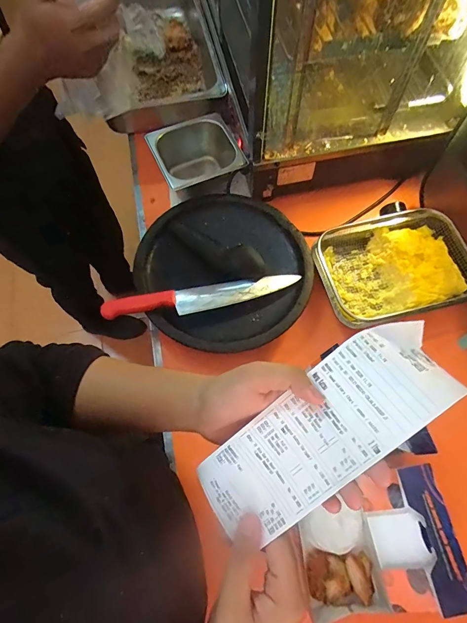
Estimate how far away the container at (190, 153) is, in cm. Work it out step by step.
Opposite edges: (157, 165), (235, 139)
Real size ≈ 18.4 cm
Apparent size = √((235 − 157)² + (165 − 139)²) = 82 px
Focal length ≈ 350 px
Depth = focal length × real size / apparent size = 350 × 18.4 / 82 = 78.5 cm
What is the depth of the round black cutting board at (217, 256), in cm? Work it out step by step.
Opposite edges: (132, 273), (313, 273)
Real size ≈ 35.7 cm
Apparent size = 313 − 132 = 181 px
Depth = focal length × real size / apparent size = 350 × 35.7 / 181 = 69.0 cm
